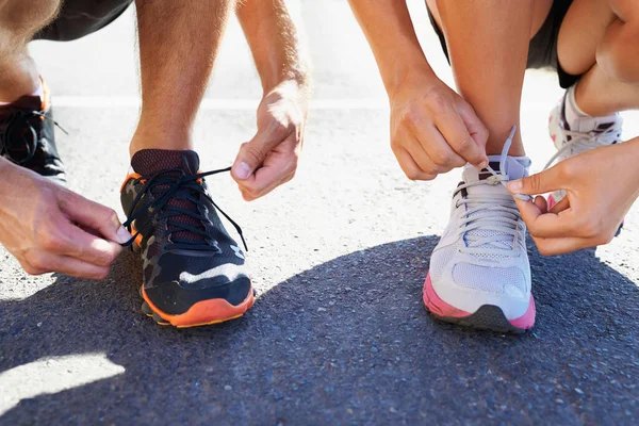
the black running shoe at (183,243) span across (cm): 9.6
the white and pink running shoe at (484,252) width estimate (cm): 8.9
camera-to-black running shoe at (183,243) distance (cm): 93.4
